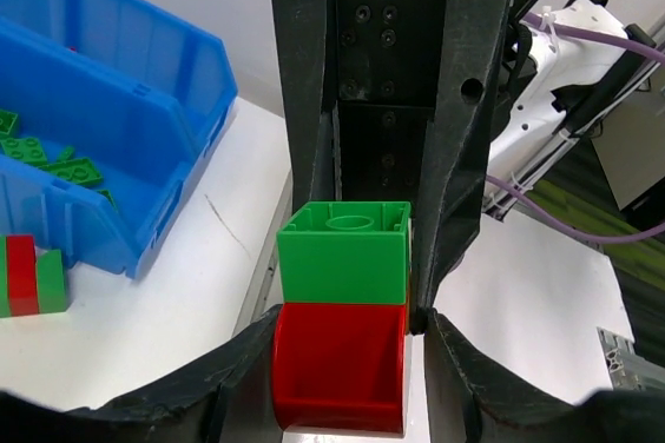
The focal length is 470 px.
**Question:** If the gripper is at the image centre, which way, right or left, must it move in the image to reach the blue bin at (109, 77)?
**Answer:** Left

**Question:** Which should a helper touch first if told to work through the objects from right to left in this photo, the joined green-red-green lego at (342, 250) or the chunkier green square brick at (51, 273)?
**Answer:** The joined green-red-green lego

**Question:** To list the chunkier green square brick at (51, 273) after the joined green-red-green lego at (342, 250) when naming things across the image from one edge to the other, which edge, left or right, do you begin at?
**Answer:** Right

